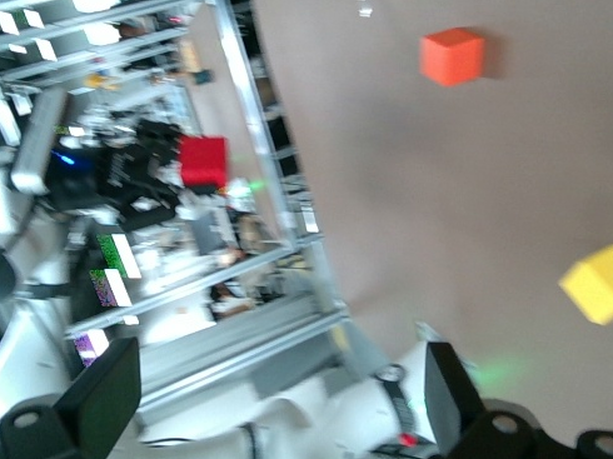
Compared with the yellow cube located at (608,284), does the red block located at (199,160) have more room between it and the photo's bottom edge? yes
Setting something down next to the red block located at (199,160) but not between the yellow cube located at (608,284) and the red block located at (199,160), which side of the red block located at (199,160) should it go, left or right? left
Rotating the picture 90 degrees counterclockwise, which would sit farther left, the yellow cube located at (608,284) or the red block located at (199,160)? the red block
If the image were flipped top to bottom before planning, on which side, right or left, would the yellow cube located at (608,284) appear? right
